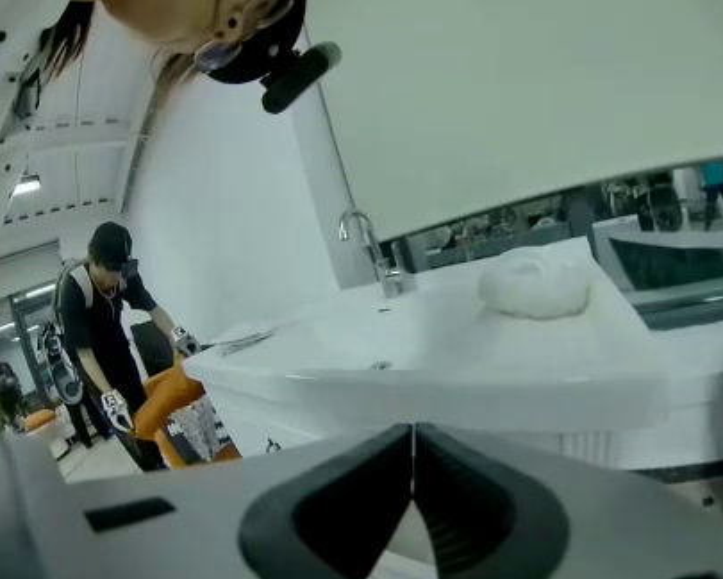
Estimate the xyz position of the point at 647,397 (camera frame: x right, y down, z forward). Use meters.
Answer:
(0.175, 0.071, 0.105)

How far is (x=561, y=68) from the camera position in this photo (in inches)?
18.73

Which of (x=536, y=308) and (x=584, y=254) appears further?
(x=584, y=254)

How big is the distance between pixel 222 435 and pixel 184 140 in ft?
5.51

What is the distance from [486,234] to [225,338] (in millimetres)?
1255

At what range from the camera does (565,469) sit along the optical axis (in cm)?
5.6

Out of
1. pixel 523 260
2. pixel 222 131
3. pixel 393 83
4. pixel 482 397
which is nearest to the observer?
pixel 482 397

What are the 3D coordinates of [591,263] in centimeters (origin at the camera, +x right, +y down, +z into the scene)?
(39.7, -4.6, 36.5)

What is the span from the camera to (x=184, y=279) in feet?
6.64

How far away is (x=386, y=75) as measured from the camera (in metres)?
0.80

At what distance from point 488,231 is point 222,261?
145.8 cm

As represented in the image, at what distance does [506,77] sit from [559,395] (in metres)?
0.84

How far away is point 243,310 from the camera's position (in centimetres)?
145.7

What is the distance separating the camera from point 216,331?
6.023 feet

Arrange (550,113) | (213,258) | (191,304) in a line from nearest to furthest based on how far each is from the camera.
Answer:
(550,113) → (213,258) → (191,304)

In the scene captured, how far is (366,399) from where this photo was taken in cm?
26.3

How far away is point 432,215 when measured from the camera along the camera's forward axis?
0.84 metres

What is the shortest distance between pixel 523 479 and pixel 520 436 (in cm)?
19.8

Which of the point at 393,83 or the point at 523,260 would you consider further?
the point at 393,83

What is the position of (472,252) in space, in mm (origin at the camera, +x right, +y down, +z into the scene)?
(594, -201, 1372)

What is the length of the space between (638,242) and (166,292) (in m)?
3.62

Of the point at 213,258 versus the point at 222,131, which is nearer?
the point at 222,131

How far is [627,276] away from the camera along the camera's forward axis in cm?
96.3
